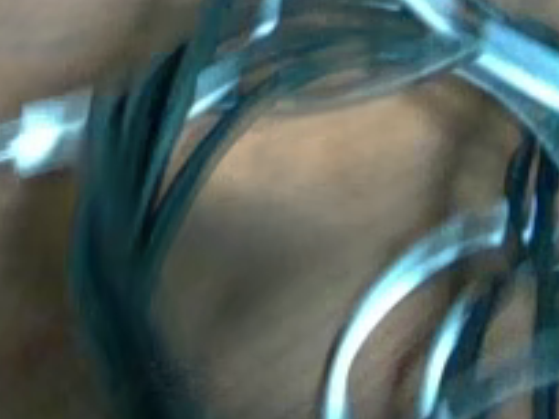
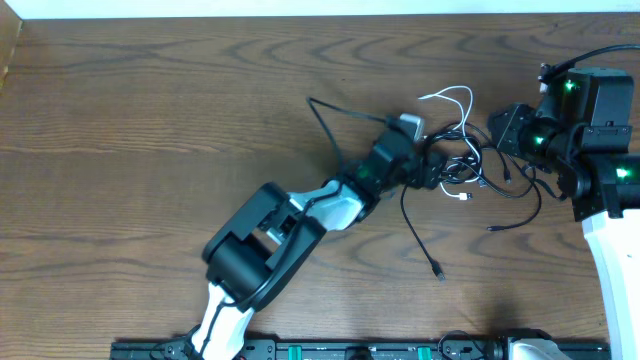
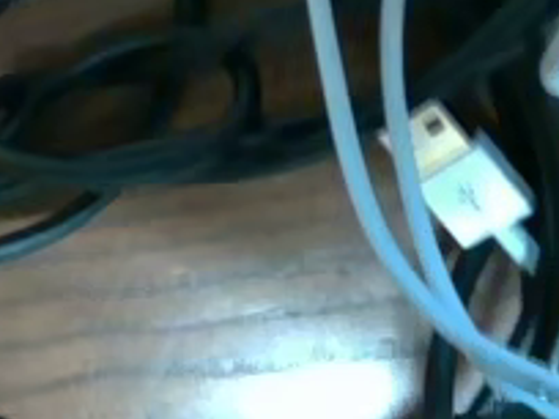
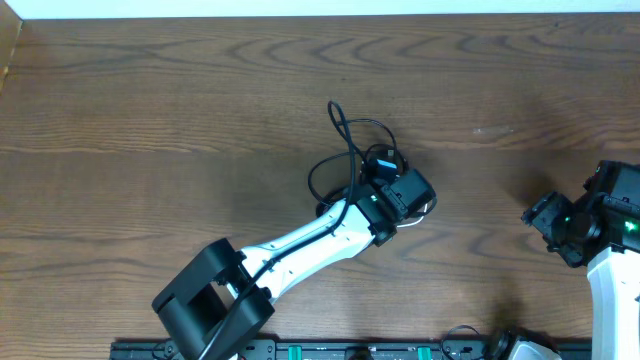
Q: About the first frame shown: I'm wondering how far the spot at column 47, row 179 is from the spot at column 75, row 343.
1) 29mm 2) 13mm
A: 1
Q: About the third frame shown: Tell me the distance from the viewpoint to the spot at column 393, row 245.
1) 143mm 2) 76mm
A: 1
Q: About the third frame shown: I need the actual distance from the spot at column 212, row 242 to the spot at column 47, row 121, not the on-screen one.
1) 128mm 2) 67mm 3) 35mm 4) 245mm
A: 3
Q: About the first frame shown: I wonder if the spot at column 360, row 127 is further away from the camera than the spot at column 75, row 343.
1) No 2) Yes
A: 2
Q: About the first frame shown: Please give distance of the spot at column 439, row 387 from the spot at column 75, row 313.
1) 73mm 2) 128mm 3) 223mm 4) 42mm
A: 1
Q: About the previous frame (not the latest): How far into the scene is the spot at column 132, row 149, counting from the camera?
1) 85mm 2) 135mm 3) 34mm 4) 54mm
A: 2
